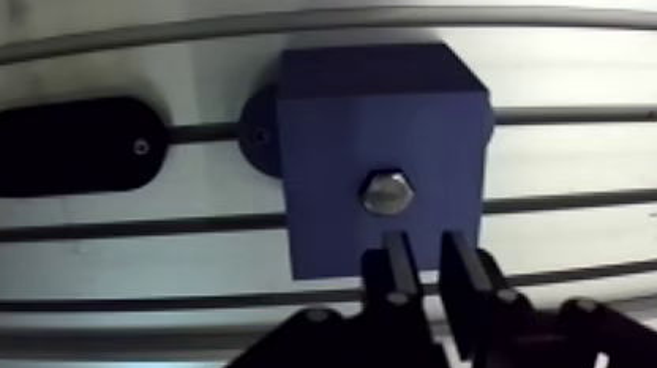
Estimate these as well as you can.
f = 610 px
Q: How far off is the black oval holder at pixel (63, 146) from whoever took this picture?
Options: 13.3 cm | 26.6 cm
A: 26.6 cm
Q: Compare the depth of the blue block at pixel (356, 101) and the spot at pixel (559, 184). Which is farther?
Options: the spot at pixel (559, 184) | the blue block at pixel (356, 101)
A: the spot at pixel (559, 184)
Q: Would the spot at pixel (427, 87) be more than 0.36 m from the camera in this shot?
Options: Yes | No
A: No
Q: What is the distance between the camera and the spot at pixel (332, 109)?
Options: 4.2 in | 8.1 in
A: 8.1 in
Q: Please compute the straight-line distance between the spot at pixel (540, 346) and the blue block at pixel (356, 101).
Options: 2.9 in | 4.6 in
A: 4.6 in
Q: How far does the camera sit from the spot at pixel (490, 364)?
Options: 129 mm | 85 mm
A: 129 mm
